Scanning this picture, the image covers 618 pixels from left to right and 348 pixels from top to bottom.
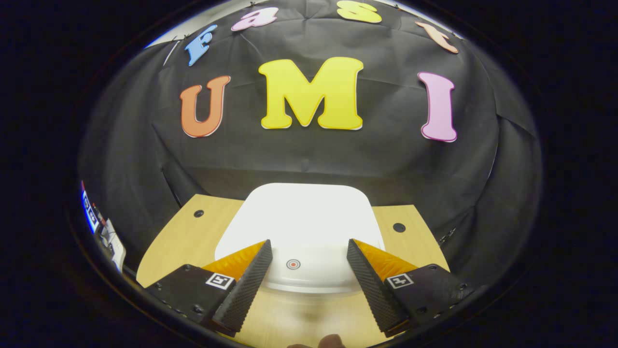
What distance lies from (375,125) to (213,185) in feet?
2.456

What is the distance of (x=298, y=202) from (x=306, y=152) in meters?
0.310

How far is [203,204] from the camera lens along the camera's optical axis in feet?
1.988

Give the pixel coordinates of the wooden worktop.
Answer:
(178, 237)

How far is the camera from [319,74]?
0.390 m

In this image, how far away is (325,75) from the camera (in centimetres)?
38.8

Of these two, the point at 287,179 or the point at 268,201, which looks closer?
the point at 268,201

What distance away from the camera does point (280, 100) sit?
44.9 centimetres

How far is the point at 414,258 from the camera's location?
1.186 ft

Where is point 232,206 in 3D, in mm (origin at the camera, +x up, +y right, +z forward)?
(-133, -348, 619)

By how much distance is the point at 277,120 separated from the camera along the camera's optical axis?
48.5cm

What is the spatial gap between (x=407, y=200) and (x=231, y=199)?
0.815 metres

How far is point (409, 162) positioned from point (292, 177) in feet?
1.454

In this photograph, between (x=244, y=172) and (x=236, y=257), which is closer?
(x=236, y=257)

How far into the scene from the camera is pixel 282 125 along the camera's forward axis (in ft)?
1.615

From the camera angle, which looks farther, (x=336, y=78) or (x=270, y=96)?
(x=270, y=96)

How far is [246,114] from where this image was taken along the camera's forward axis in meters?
0.480

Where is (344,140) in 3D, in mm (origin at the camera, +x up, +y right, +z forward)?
(146, 111, 489)

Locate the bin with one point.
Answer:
(301, 227)
